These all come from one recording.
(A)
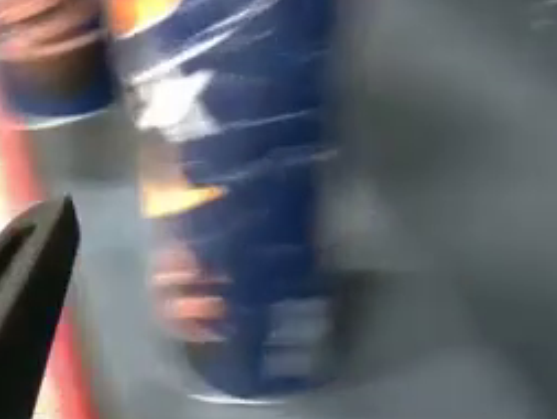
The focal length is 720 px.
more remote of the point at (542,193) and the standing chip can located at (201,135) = point at (542,193)
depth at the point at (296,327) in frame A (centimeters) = 23.3
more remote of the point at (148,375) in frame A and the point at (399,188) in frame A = point at (399,188) in frame A
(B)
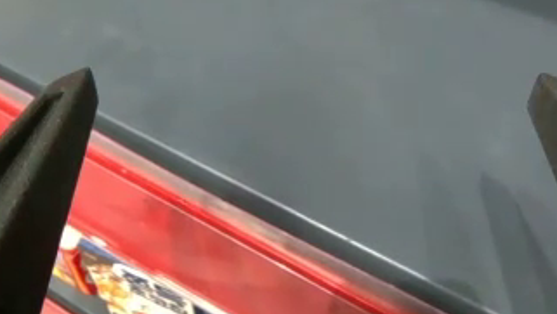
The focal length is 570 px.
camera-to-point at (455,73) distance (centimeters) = 24.2
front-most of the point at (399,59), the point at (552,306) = point at (552,306)
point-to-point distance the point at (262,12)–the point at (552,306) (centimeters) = 16.1
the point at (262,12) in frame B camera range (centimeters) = 25.2
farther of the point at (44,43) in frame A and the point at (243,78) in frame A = point at (44,43) in frame A
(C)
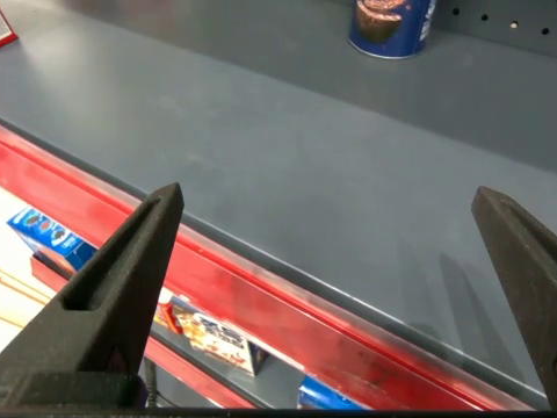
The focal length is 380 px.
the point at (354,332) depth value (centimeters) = 18.1
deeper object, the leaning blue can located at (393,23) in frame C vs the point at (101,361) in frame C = leaning blue can located at (393,23) in frame C
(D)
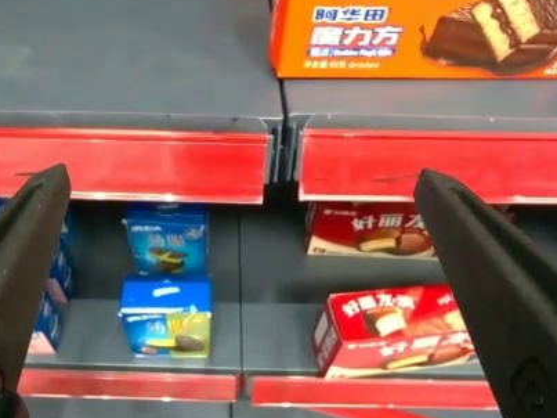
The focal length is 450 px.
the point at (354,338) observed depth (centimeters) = 49.3
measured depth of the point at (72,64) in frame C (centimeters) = 30.7
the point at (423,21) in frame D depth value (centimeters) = 25.1
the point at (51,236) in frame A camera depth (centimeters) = 11.2
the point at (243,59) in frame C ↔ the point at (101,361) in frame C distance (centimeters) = 28.4
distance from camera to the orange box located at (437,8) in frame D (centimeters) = 24.6
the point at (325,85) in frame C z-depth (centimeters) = 29.5
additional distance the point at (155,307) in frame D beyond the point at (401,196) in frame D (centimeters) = 18.8
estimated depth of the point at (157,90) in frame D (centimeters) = 25.3
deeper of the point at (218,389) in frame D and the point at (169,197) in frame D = point at (218,389) in frame D
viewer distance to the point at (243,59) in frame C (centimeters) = 31.4
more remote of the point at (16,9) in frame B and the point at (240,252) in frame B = point at (16,9) in frame B
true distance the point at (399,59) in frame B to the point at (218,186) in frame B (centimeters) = 9.9
